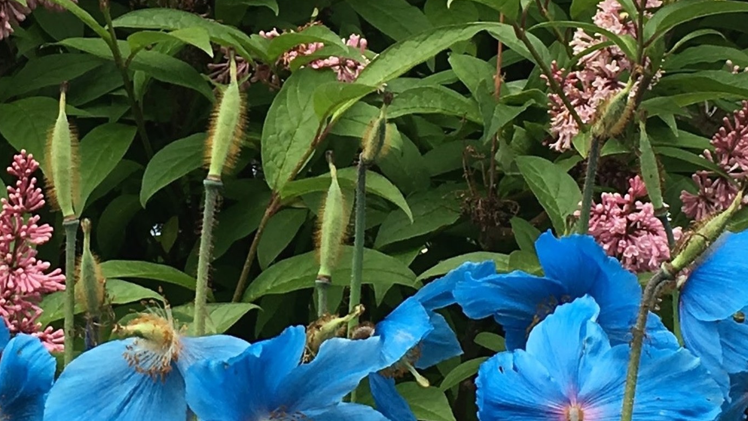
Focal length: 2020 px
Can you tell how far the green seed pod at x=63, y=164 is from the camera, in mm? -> Roughly 788 millimeters.
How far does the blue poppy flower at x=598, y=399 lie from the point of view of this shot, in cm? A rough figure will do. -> About 80 centimeters.
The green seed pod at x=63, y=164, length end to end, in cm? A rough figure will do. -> It comes to about 5 centimeters.
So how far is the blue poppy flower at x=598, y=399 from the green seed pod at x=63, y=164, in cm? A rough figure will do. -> Around 23 centimeters.
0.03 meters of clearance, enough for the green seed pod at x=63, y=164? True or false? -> True.
